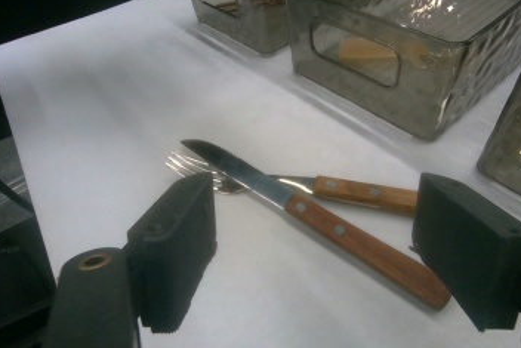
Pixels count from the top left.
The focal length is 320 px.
Give me the width of the knife located at column 391, row 262, please. (in centimeters)
Around 1.4 cm.
So how long's the knife located at column 391, row 262 (centimeters)?
Around 18.6 cm.
So how far is the fork located at column 388, row 199 from the knife located at column 391, row 262 (centimeters)?
Around 4.0 cm.
